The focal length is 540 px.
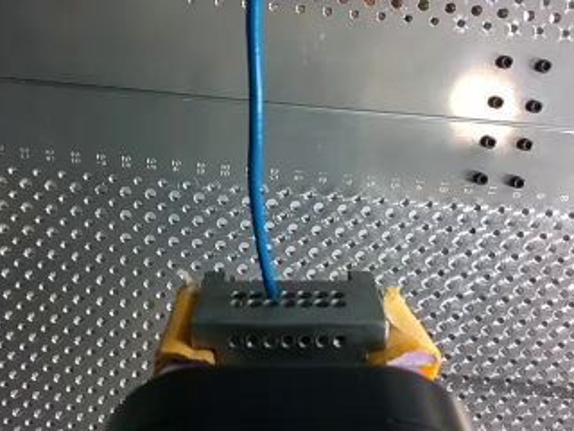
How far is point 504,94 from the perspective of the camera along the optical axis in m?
0.43

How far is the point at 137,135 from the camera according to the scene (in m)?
0.43

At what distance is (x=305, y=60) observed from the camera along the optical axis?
1.363ft

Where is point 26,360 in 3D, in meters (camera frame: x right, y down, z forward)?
(-0.235, 0.130, 0.482)

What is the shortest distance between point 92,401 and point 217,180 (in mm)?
242

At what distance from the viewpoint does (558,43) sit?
41.6 centimetres

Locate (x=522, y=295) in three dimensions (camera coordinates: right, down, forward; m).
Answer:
(0.206, 0.070, 0.475)

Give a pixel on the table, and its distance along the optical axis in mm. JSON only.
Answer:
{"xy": [472, 94], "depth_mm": 425}

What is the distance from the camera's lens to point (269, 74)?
418 millimetres

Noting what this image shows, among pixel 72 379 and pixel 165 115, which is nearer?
pixel 165 115

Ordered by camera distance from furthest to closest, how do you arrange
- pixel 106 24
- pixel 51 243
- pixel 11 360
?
pixel 11 360 > pixel 51 243 > pixel 106 24

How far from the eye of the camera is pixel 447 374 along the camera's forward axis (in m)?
0.50

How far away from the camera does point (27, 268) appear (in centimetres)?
45.7

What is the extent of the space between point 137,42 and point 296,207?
0.18m

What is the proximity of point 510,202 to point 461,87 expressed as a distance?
0.342ft

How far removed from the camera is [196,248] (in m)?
0.46

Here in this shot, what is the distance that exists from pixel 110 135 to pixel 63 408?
261 mm

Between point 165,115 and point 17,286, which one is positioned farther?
point 17,286
